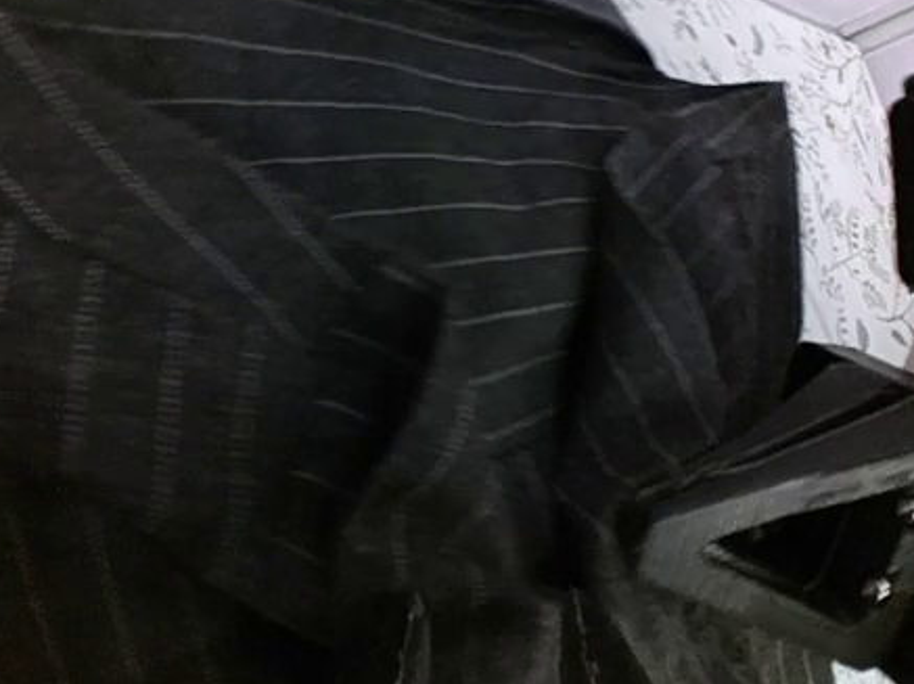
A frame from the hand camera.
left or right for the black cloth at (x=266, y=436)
left
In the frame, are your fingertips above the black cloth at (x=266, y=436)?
no
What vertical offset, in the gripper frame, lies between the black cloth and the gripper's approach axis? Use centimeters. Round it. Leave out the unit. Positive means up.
3
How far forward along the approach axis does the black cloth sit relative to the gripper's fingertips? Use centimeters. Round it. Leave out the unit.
1
